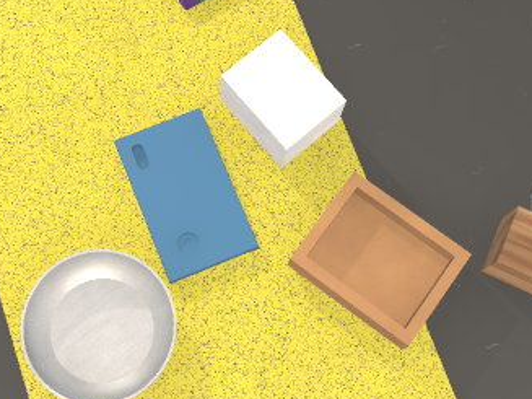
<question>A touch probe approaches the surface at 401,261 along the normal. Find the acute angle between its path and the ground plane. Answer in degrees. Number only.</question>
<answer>90</answer>
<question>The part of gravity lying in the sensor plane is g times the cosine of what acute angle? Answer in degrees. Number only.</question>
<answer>76</answer>
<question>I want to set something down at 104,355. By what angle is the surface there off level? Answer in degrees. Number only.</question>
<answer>0</answer>
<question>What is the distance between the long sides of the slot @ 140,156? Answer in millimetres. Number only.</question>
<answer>8</answer>
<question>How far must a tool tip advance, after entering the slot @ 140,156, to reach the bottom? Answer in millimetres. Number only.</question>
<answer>7</answer>
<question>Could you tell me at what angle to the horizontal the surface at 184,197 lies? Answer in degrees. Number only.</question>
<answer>0</answer>
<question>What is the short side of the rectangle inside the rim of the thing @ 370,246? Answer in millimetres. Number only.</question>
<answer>59</answer>
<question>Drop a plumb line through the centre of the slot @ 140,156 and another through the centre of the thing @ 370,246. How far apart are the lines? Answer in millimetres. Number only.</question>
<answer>177</answer>
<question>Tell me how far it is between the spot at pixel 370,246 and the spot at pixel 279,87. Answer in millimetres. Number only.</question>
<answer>125</answer>
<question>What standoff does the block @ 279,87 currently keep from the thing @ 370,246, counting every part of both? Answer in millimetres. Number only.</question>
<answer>37</answer>
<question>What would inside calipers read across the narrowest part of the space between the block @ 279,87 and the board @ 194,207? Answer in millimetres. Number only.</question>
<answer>18</answer>
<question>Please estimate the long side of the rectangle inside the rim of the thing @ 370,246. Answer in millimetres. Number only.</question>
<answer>79</answer>
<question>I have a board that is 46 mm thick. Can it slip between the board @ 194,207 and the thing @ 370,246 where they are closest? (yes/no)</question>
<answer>No.</answer>
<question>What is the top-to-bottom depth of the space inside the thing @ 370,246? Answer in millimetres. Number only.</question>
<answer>16</answer>
